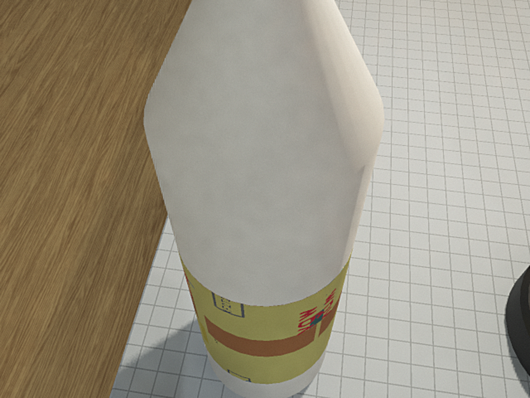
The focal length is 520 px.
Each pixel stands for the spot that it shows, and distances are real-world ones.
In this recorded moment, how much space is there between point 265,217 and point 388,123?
36.5 cm

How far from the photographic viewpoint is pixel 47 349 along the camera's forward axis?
1115mm

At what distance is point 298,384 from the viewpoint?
0.34 meters

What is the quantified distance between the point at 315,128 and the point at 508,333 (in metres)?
0.30

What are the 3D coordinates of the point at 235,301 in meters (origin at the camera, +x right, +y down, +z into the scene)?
(-0.013, 0.045, 0.227)

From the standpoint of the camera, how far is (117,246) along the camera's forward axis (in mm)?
1265

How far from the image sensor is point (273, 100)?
0.15 metres

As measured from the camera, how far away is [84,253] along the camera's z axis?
125.5cm

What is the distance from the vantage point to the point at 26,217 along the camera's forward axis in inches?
51.85

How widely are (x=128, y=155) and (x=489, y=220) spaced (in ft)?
3.81

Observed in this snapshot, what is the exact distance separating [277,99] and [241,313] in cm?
12.0

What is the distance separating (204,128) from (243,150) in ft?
0.04

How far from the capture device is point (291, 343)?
0.885ft

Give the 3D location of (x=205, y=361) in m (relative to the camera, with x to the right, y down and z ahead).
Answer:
(-0.042, 0.116, 0.368)

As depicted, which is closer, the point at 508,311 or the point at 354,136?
the point at 354,136

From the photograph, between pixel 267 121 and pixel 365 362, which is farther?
pixel 365 362

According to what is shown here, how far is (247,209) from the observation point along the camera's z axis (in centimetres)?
16.7

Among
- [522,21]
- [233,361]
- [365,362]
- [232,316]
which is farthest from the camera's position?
[522,21]

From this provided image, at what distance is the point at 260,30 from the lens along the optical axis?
0.14 metres

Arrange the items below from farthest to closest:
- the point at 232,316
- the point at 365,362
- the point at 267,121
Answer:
the point at 365,362, the point at 232,316, the point at 267,121

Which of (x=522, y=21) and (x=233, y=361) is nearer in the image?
(x=233, y=361)

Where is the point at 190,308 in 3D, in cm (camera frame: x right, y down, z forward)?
(-5.7, 8.3, 39.3)

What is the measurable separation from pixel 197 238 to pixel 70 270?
1130mm
